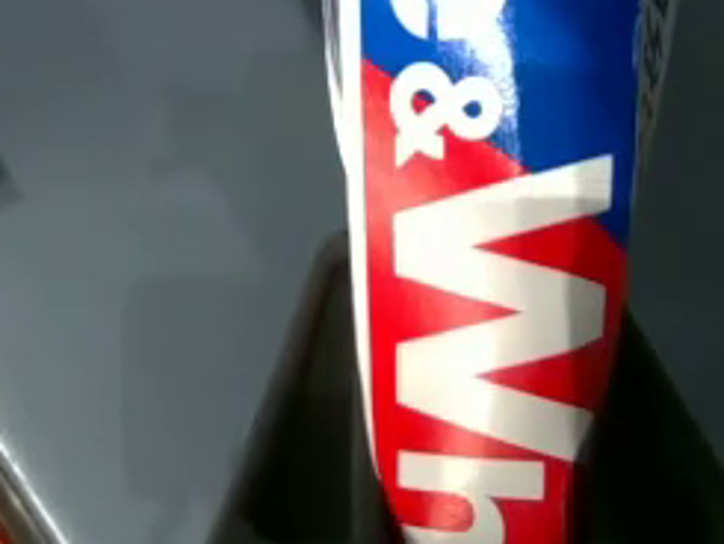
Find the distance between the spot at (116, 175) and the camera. 10.2 in
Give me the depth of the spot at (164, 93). 10.6 in
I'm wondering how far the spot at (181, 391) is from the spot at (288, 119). 3.2 in
